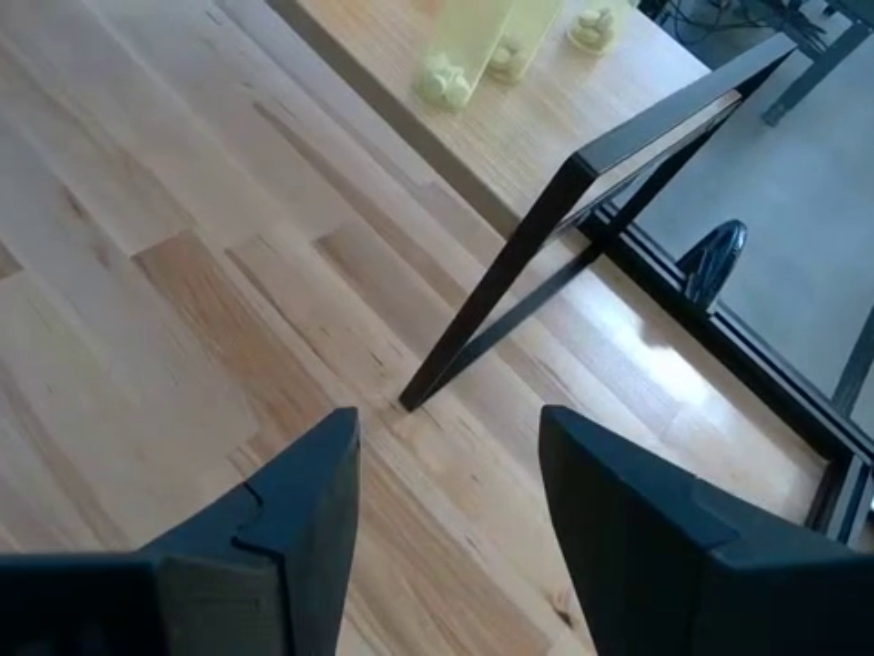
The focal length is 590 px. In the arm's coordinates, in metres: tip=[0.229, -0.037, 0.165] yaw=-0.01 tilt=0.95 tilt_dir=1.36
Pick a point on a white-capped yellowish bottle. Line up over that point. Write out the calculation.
White-capped yellowish bottle: at (596, 28)
Spot straight below the gripper: (311, 585)
Offset right in the picture: about 0.090 m
Offset up in the picture: about 0.222 m
Picture right, in the arm's axes = (cos(yaw), sin(yaw)) = (cos(-0.01), sin(-0.01)) = (1.000, -0.010)
Picture up, in the arm's axes = (-sin(yaw), cos(yaw)) = (0.010, 1.000)
Move = offset right * picture right + offset up * picture up = 0.090 * (1.000, -0.010) + 0.222 * (0.010, 1.000) = (0.092, 0.221) m
New position = tip + move = (0.229, -0.037) + (0.092, 0.221) = (0.321, 0.184) m
Distance to move = sqrt(0.092^2 + 0.221^2) = 0.239 m
Lined up already (within 0.02 m)? 0.239 >= 0.02, so no
